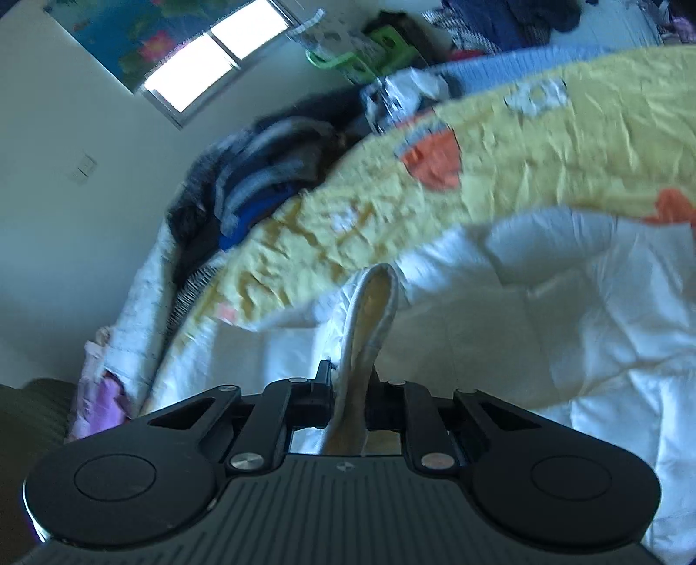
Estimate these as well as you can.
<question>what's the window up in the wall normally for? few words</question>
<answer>Letting in light and air</answer>
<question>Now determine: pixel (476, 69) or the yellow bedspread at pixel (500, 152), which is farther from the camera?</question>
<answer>pixel (476, 69)</answer>
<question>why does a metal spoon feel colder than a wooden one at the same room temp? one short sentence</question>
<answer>Metal conducts heat away from your hand faster than wood does.</answer>
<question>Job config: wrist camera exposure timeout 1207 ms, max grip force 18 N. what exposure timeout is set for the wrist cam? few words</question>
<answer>1207 ms</answer>
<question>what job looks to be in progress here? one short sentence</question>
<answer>The gripper is pinching a white quilt, probably to fold or straighten it on the bed.</answer>
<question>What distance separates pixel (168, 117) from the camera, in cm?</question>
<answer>146.9</answer>
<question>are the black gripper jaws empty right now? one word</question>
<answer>No</answer>
